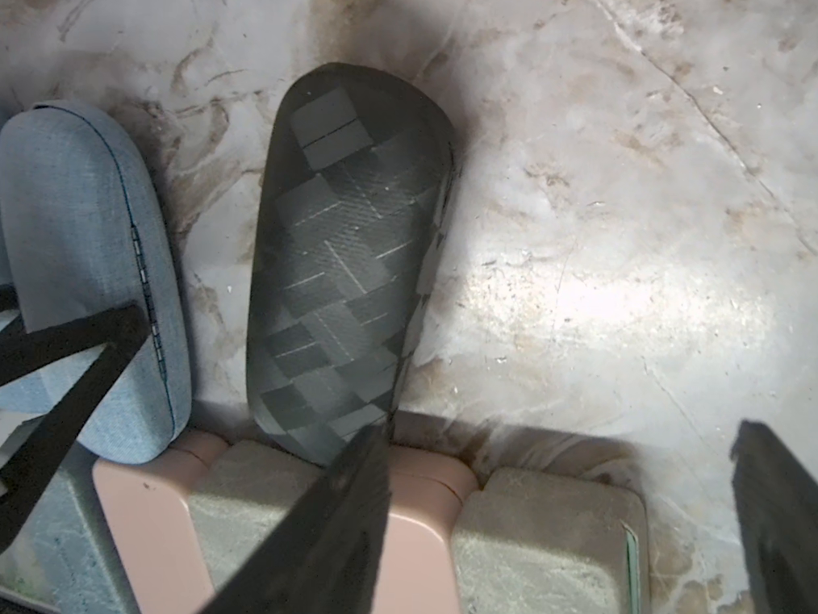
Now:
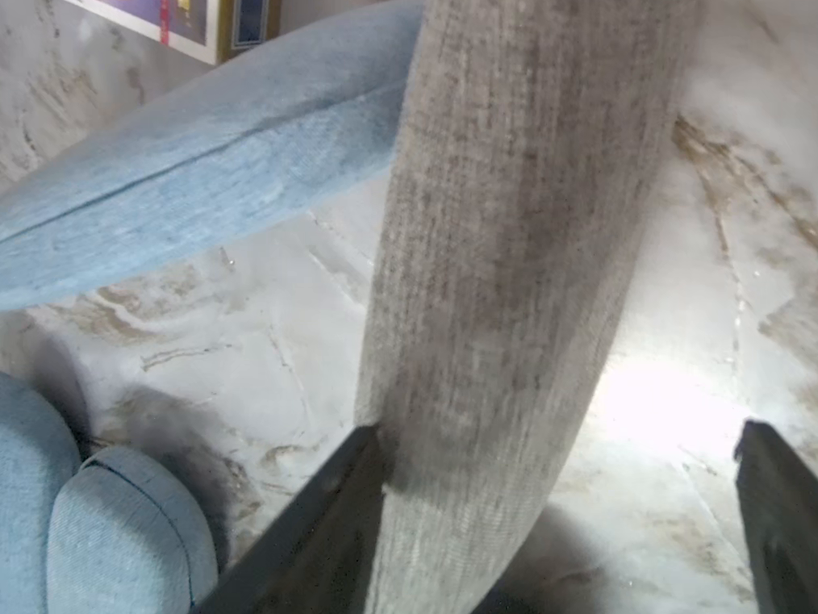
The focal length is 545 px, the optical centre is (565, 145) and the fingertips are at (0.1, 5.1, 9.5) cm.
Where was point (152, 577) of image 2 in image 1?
[83, 171]
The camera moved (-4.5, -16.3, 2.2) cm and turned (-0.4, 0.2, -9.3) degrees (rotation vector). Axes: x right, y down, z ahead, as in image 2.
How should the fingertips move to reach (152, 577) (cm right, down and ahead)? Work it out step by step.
Match in image 1: (83, 171)
Lens distortion: small
Corrected for the turn = (83, 171) rotated by (0.4, -0.2, 9.3) degrees = (82, 89)
Parallax in y = 89 - 577 = -488 px
Pixels from centre = 89 - 145 = -56 px
Depth = (focal length * move down - pixels from centre * move ahead) / parallax = (545 * (-16.3) - (-56) * 2.2) / (-488) = (-8883.5 - (-123.2)) / (-488) = -8760.3 / (-488) = 18.0 cm
Right of the camera: about -13.7 cm
Down from the camera: about 13.3 cm
From the fingertips = (right, down, depth) - fingertips = (-13.7, 13.3, 18.0) - (0.1, 5.1, 9.5) = (-13.8, 8.2, 8.5) cm
Would closing now pinch that exact spot? no
